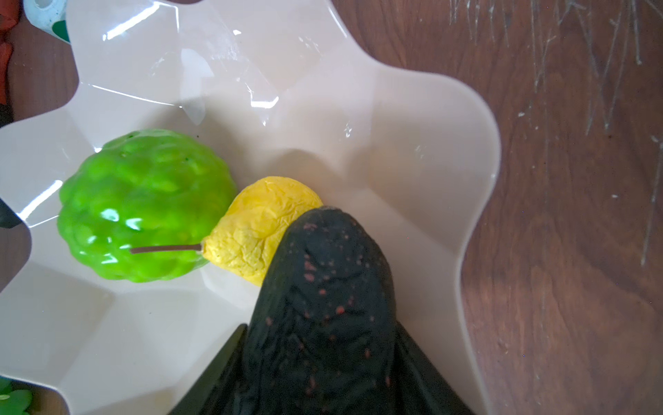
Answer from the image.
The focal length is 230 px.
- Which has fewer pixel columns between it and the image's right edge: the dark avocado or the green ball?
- the dark avocado
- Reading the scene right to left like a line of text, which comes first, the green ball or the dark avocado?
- the dark avocado
